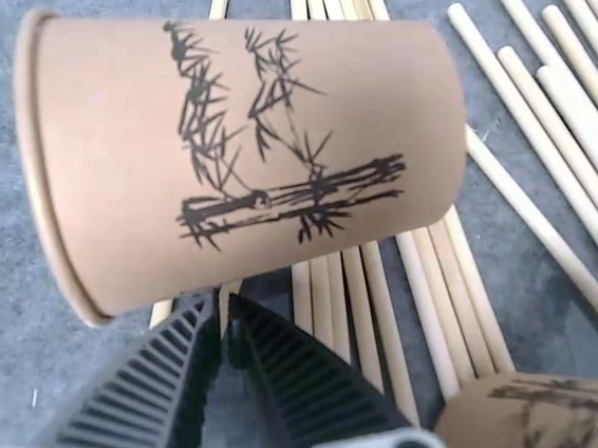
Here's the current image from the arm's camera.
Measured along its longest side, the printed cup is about 7.8 centimetres.
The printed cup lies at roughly 7.9 centimetres from the camera.
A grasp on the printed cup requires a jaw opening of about 4.8 centimetres.
